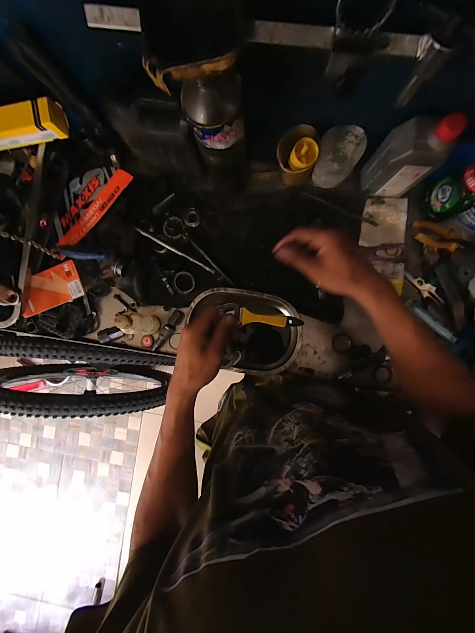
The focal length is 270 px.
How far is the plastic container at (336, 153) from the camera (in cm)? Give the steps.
Edges: (348, 125), (331, 188)
True size across the line of sight ≈ 11.7 cm
Size in pixels = √((348 − 331)² + (188 − 125)²) = 65 px
Distance from the camera = focal length × true size ÷ size in pixels = 270 × 11.7 ÷ 65 = 48.6 cm
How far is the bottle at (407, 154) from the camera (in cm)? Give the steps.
Edges: (361, 191), (462, 113)
True size across the line of sight ≈ 20.7 cm
Size in pixels = √((462 − 361)² + (191 − 113)²) = 128 px
Distance from the camera = focal length × true size ÷ size in pixels = 270 × 20.7 ÷ 128 = 43.7 cm
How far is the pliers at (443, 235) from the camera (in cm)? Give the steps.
Edges: (412, 229), (474, 248)
True size across the line of sight ≈ 12.2 cm
Size in pixels = √((474 − 412)² + (248 − 229)²) = 65 px
Distance from the camera = focal length × true size ÷ size in pixels = 270 × 12.2 ÷ 65 = 50.7 cm
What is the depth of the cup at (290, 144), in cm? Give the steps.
Edges: (299, 124), (299, 185)
True size across the line of sight ≈ 10.9 cm
Size in pixels = 185 − 124 = 61 px
Distance from the camera = focal length × true size ÷ size in pixels = 270 × 10.9 ÷ 61 = 48.2 cm
